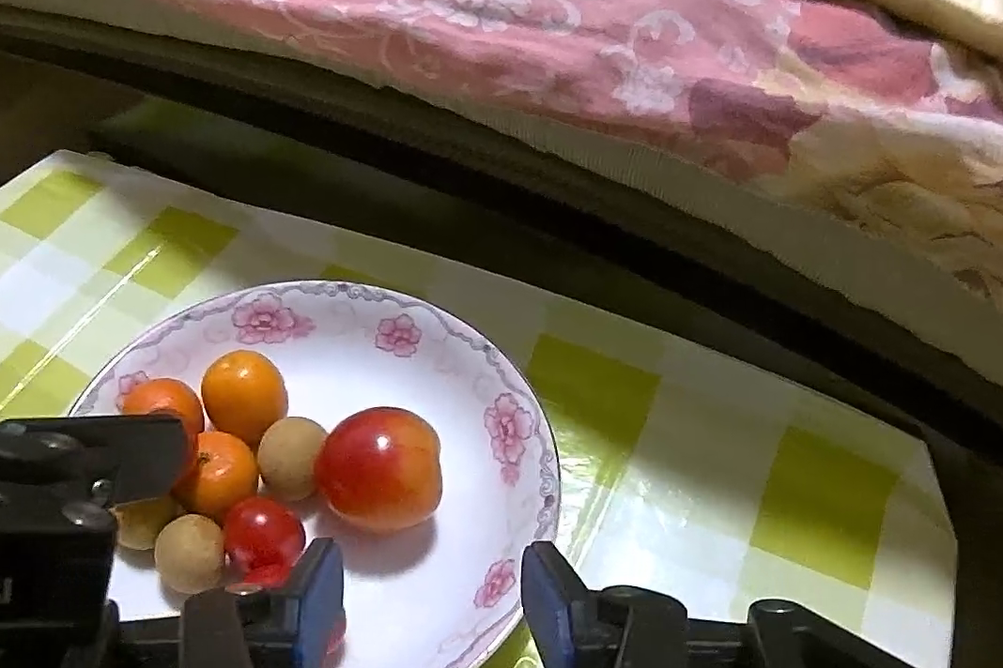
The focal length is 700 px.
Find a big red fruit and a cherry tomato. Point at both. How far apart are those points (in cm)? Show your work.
Big red fruit: pixel (379, 462), depth ≈ 22.0 cm
Cherry tomato: pixel (265, 533), depth ≈ 21.6 cm
Offset across the image ≈ 4.3 cm
Depth offset = 22.0 - 21.6 = 0.4 cm
Distance = sqrt(offset across the image^2 + depth offset^2) = sqrt(4.3^2 + 0.4^2) = 4.3 cm
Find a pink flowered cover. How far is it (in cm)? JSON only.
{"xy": [714, 51], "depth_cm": 20.3}
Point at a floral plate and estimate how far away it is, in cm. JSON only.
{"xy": [432, 593], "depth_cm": 22.3}
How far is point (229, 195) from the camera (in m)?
0.38
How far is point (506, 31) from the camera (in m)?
0.23
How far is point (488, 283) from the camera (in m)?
0.30
